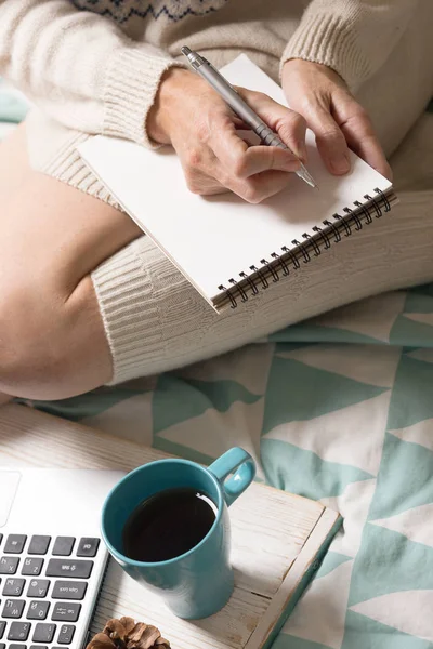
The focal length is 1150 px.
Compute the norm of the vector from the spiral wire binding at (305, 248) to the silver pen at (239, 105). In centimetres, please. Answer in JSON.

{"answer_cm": 11.9}

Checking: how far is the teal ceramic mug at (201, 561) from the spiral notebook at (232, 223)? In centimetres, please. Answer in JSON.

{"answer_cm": 24.3}

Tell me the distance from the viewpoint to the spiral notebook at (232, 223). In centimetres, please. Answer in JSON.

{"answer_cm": 83.0}

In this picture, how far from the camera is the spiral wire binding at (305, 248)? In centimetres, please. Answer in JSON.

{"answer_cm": 80.6}

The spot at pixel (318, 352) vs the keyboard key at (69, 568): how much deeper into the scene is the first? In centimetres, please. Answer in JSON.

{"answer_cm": 14.8}

